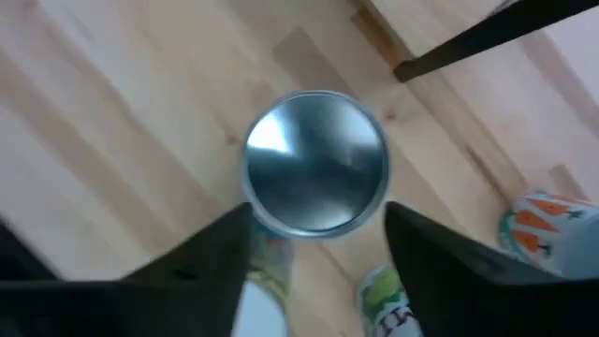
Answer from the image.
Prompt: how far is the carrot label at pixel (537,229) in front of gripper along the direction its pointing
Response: 7.2 cm

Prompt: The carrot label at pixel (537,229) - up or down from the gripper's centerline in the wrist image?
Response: Down

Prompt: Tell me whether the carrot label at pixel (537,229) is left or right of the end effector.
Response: Right

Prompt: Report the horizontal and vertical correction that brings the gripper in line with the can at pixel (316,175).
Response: 0.1 cm left; 0.1 cm up

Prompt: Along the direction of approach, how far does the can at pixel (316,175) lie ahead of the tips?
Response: 3.8 cm

